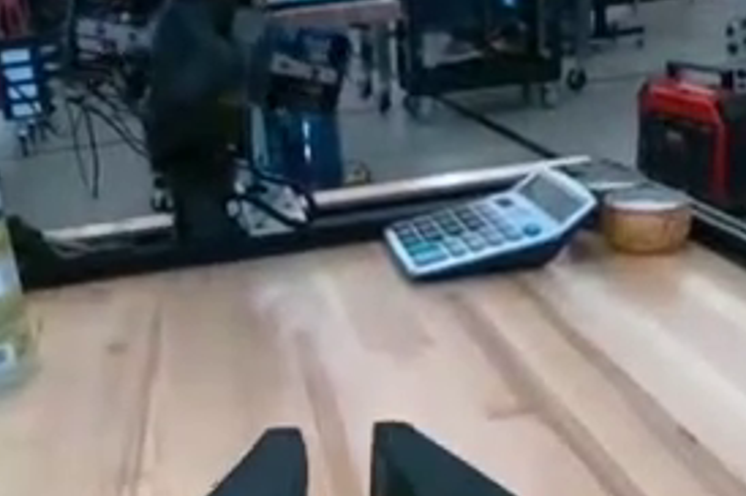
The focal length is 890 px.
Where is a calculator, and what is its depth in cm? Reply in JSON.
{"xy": [494, 233], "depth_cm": 65.9}
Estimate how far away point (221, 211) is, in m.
0.730
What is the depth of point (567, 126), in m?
3.768
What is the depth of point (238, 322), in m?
0.616
